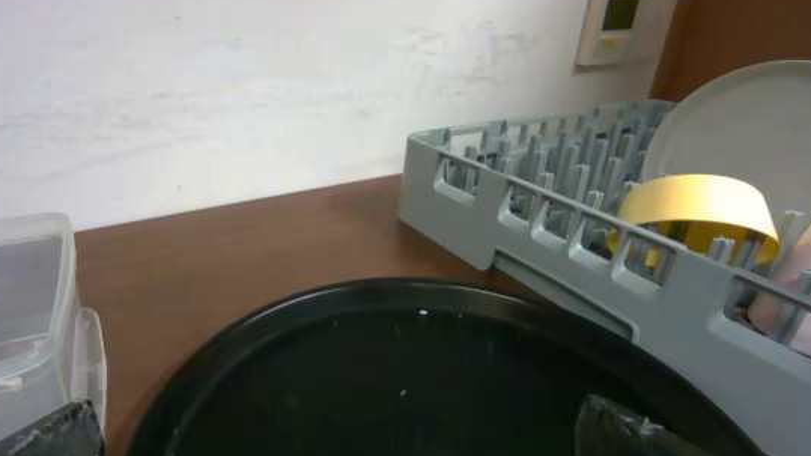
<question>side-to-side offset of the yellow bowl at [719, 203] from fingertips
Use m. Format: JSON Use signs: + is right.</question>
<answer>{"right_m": 0.29}</answer>
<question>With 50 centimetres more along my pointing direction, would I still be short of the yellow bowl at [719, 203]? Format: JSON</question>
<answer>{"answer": false}</answer>
